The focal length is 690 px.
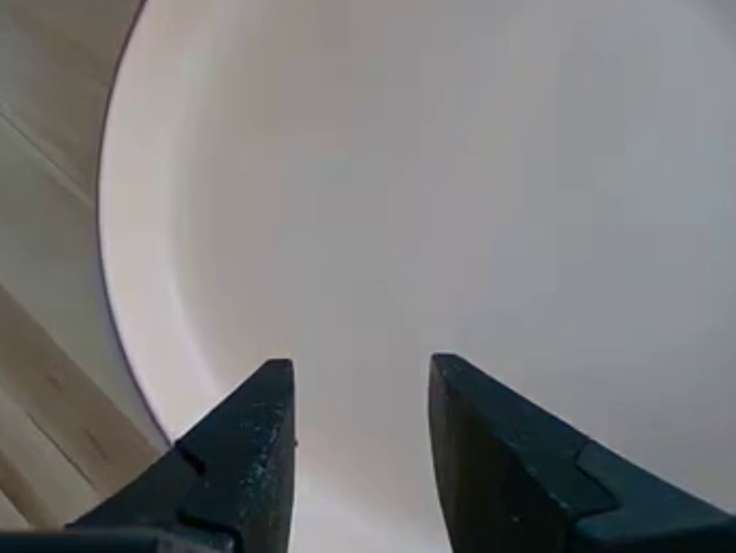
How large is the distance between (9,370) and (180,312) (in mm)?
272

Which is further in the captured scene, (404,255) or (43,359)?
(43,359)

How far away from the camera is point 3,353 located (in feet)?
1.279

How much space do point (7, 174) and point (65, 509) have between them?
20.1cm

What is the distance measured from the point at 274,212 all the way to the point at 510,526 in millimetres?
118

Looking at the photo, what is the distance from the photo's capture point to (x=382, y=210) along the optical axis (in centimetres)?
17.5

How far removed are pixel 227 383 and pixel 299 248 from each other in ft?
0.126

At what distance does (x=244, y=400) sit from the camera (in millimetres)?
87

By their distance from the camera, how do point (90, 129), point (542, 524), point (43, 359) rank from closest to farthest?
point (542, 524)
point (90, 129)
point (43, 359)

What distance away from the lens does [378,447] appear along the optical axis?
0.166 meters

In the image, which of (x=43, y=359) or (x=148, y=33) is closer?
(x=148, y=33)

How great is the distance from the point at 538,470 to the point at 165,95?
0.475 ft

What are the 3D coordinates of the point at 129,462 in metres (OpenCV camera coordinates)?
(-0.131, 0.101, 0.367)

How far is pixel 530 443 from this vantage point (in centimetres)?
7.8

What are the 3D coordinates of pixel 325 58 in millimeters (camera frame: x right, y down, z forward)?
(-11, -56, 177)

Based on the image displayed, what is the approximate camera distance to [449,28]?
0.174 metres

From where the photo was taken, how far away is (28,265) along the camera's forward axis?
391 mm

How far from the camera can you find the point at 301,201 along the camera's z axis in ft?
0.581

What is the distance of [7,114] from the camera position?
0.228 meters

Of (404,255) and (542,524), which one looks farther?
(404,255)

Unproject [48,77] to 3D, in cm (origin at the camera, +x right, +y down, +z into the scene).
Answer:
(-10.9, -6.8, 22.5)

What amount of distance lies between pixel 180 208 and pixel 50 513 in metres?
0.278

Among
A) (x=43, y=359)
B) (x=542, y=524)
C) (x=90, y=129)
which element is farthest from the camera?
(x=43, y=359)
